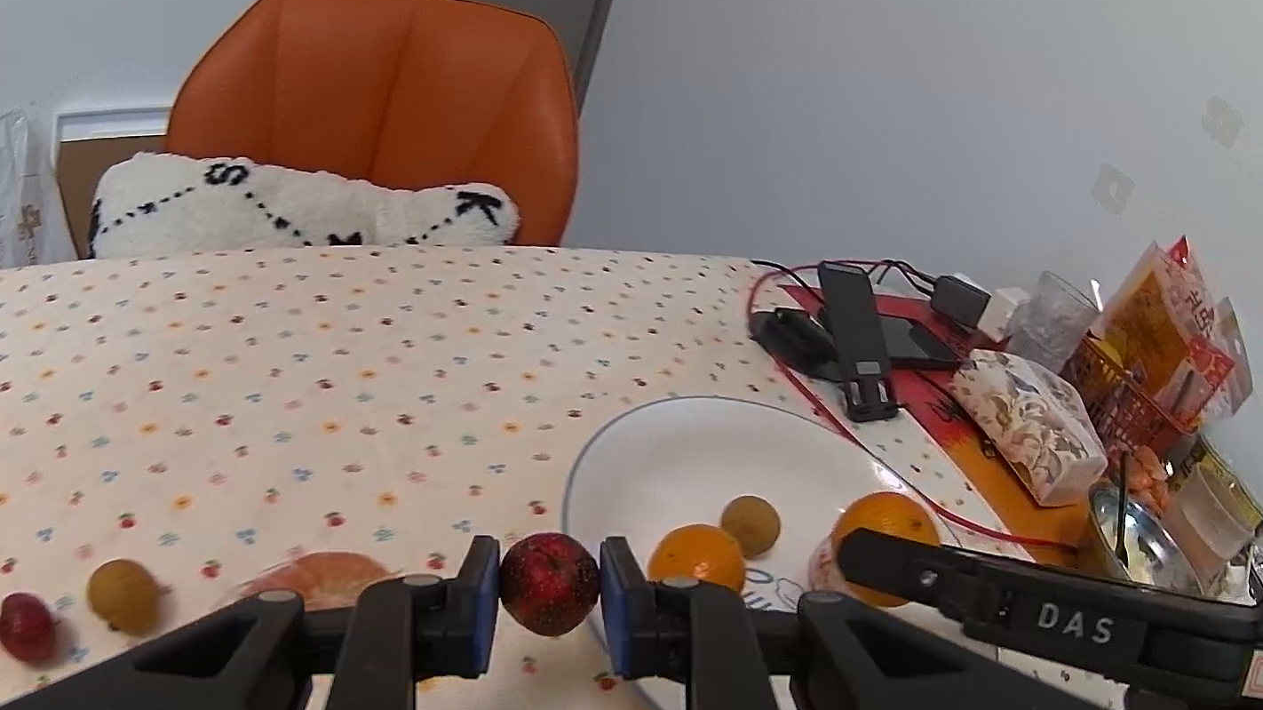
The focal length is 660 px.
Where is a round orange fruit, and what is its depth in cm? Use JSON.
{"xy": [696, 549], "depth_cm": 24.0}
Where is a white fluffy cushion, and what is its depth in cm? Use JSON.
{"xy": [159, 204], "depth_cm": 57.2}
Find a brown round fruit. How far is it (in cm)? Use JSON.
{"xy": [750, 517], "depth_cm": 28.1}
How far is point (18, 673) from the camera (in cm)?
15.6
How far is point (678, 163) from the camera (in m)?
1.41
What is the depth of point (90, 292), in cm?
32.9
